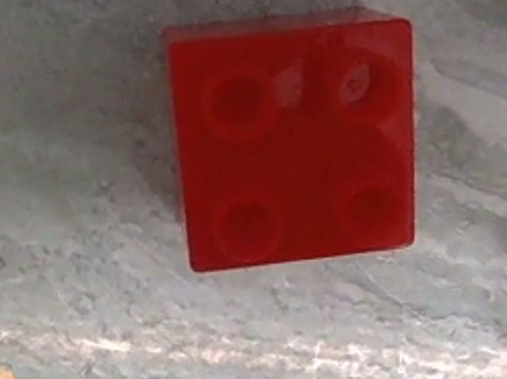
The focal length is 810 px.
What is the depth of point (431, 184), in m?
0.130
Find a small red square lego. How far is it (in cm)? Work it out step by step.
Pixel: (293, 116)
Endpoints: (286, 17), (311, 257)
Size in pixels = √((311 − 286)² + (257 − 17)²) = 241 px
True size ≈ 3.2 cm
Depth = focal length × true size ÷ size in pixels = 810 × 3.2 ÷ 241 = 10.8 cm
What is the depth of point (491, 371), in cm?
14.2
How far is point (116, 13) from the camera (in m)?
0.118
